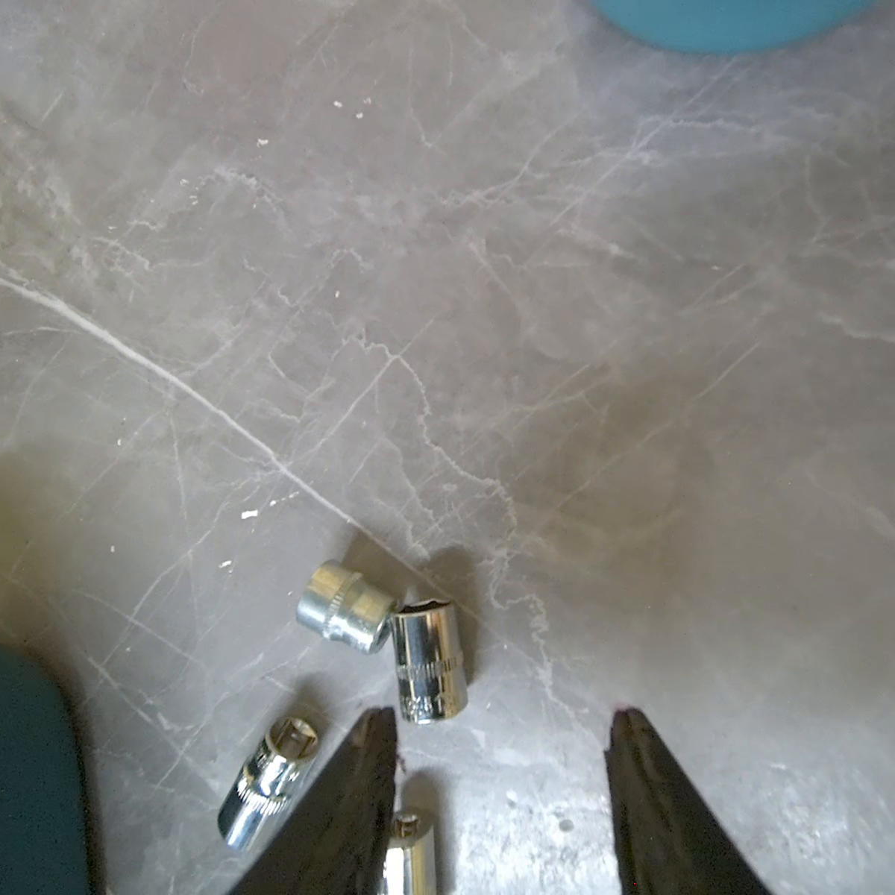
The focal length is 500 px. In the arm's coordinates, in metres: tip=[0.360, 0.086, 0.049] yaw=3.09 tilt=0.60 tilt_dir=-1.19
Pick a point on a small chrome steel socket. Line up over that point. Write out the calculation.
Small chrome steel socket: pixel (345, 607)
Spot straight below the gripper: (530, 663)
Gap right in the picture ≈ -0.046 m
Gap up in the picture ≈ 0.014 m
Picture right, in the arm's axes = (cos(yaw), sin(yaw)) = (cos(3.09), sin(3.09)) = (-0.999, 0.052)
Picture up, in the arm's axes = (-sin(yaw), cos(yaw)) = (-0.052, -0.999)
Move = gap right × picture right + gap up × picture up = -0.046 × (-0.999, 0.052) + 0.014 × (-0.052, -0.999) = (0.045, -0.016) m
Target = tip + move = (0.360, 0.086) + (0.045, -0.016) = (0.405, 0.070) m
Length of the move = √(0.045² + (-0.016)²) = 0.048 m
Already lined up (within 0.02 m)? 0.048 ≥ 0.02, so no
